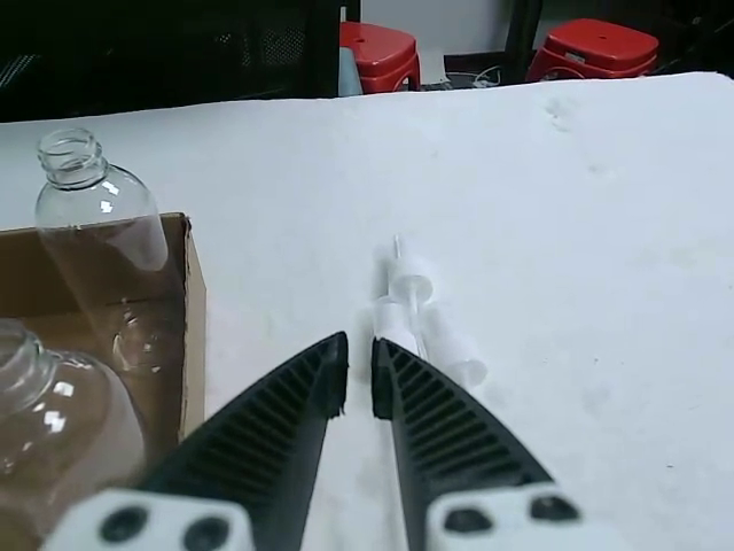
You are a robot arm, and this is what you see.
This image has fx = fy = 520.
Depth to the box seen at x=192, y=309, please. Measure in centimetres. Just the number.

23.5

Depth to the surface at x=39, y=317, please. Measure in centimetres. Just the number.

27.2

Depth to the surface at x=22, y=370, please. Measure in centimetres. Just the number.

12.3

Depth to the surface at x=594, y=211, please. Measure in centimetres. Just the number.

36.4

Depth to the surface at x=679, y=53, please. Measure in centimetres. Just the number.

216.5

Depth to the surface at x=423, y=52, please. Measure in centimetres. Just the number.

219.3

